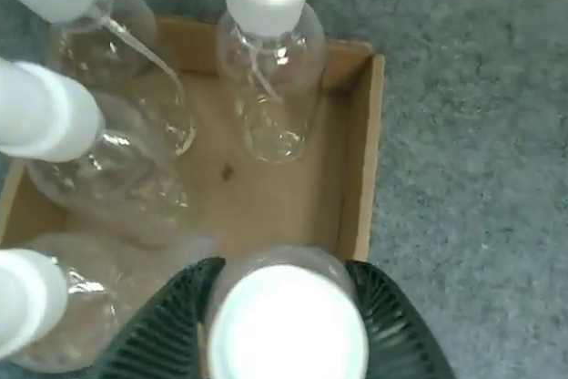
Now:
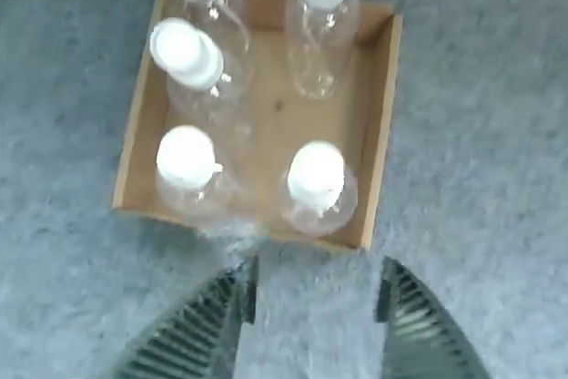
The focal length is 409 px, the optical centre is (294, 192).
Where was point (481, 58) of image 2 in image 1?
[485, 112]
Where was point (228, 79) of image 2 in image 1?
[124, 142]
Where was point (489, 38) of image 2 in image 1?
[492, 88]
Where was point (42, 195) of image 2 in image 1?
out of view
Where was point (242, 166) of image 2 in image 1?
[176, 254]
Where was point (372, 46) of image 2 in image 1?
[347, 95]
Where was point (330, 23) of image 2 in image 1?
[282, 60]
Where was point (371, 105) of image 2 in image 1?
[349, 171]
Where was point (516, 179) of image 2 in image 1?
[544, 267]
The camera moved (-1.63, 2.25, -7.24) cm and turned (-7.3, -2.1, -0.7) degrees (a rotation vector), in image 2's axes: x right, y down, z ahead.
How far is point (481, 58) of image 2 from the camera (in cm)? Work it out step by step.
In image 1: (485, 112)
Lens distortion: small
With the camera's turn undone = (485, 112) rotated by (7.3, 2.1, 0.7) degrees = (512, 57)
Disparity in x = 512 - 481 = 31 px
Pixels from centre = 512 - 294 = 218 px
Depth = (focal length * move right - pixels from centre * move ahead) / disparity = (409 * (-1.63) - 218 * (-7.24)) / 31 = (-666.67 - (-1578.32)) / 31 = 911.65 / 31 = 29.4 cm
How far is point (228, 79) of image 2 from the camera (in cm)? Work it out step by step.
In image 1: (124, 142)
Lens distortion: small
With the camera's turn undone = (124, 142) rotated by (7.3, 2.1, 0.7) degrees = (138, 87)
Disparity in x = 138 - 228 = -90 px
Pixels from centre = 138 - 294 = -156 px
Depth = (focal length * move right - pixels from centre * move ahead) / disparity = (409 * (-1.63) - (-156) * (-7.24)) / (-90) = (-666.67 - 1129.44) / (-90) = -1796.11 / (-90) = 20.0 cm
